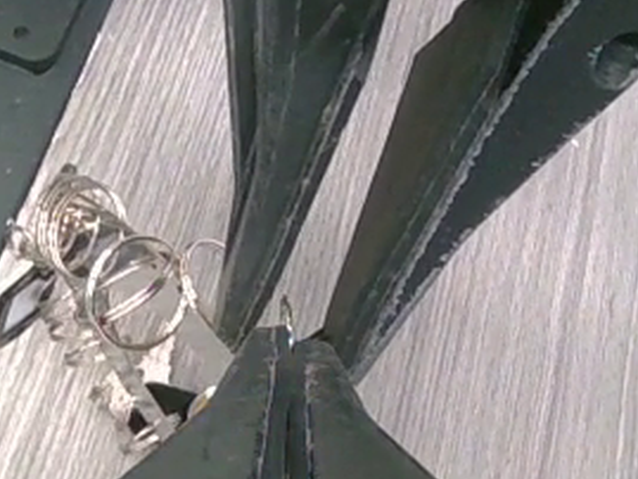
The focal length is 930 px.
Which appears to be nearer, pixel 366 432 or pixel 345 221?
pixel 366 432

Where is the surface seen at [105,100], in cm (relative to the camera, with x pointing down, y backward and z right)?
(-5.6, -37.3, -8.6)

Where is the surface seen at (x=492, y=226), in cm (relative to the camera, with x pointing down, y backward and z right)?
(-0.6, -40.2, 7.4)

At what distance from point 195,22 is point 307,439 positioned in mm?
322

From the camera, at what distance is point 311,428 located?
0.332 feet

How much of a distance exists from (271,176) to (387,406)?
0.237 m

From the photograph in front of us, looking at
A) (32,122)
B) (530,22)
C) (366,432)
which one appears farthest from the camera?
(32,122)

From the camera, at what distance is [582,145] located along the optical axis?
0.429m

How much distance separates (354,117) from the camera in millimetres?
402

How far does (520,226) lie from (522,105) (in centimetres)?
28.3

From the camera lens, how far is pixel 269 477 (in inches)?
3.50

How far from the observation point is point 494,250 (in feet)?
1.309

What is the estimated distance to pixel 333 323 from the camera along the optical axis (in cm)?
16.7

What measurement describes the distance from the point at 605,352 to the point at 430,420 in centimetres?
8.8

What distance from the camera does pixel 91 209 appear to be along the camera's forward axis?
1.137ft

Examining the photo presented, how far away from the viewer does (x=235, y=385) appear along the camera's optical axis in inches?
4.61

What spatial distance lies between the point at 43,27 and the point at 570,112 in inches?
11.19

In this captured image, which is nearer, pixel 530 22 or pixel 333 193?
pixel 530 22

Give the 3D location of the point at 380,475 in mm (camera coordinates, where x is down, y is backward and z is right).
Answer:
(22, -88, 6)

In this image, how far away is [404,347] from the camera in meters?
0.373

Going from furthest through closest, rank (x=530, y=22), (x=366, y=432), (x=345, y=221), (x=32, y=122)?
(x=345, y=221)
(x=32, y=122)
(x=530, y=22)
(x=366, y=432)
